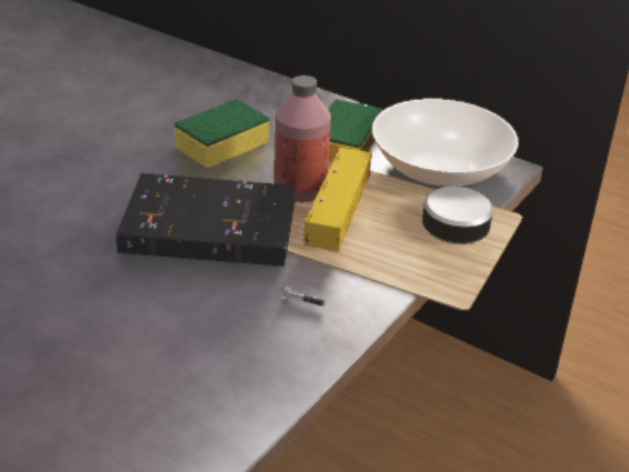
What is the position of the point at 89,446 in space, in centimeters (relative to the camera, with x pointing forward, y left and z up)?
(96.3, 21.0, -19.7)

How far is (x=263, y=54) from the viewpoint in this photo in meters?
1.978

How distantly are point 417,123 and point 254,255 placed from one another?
1.228 feet

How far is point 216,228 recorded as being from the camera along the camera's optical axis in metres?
1.207

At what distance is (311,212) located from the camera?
1.226 meters

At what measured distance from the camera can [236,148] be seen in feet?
4.549

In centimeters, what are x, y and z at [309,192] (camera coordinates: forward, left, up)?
(130.1, 0.6, 5.5)

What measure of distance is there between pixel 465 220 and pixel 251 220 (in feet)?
0.843

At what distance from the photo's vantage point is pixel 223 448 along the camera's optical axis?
3.180ft

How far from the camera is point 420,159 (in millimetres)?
1400

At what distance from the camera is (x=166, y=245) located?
3.907ft

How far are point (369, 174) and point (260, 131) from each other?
167 millimetres

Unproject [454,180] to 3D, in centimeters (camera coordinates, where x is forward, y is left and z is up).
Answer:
(130.0, -17.8, 7.1)

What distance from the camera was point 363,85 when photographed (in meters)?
1.874

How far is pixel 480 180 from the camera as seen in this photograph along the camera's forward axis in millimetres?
1324
